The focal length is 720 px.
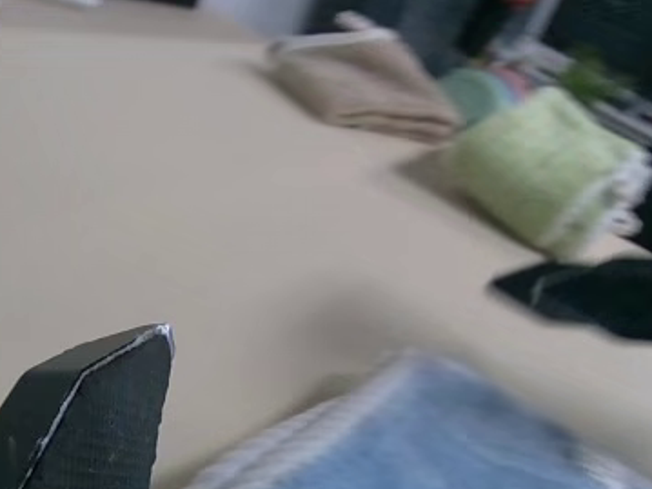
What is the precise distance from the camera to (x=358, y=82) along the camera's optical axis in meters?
0.655

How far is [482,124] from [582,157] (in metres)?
0.086

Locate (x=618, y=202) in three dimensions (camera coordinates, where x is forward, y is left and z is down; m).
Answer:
(0.552, -0.228, -0.033)

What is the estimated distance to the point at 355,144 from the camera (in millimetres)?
591

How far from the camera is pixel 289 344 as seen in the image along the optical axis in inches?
10.87

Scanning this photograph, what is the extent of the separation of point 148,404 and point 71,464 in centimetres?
2.4

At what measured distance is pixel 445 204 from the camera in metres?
0.550

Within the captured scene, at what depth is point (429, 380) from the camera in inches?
9.29

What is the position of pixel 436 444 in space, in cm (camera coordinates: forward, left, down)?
(20.7, -3.3, 5.9)

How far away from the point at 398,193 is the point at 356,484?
1.188ft

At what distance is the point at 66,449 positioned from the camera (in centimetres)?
6.9

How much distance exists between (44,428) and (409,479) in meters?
0.139

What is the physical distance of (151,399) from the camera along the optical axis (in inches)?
3.74

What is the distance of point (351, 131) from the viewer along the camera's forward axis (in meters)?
0.629

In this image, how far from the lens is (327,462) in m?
0.179

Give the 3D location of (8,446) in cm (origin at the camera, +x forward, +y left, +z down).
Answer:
(6.5, 2.9, 1.9)
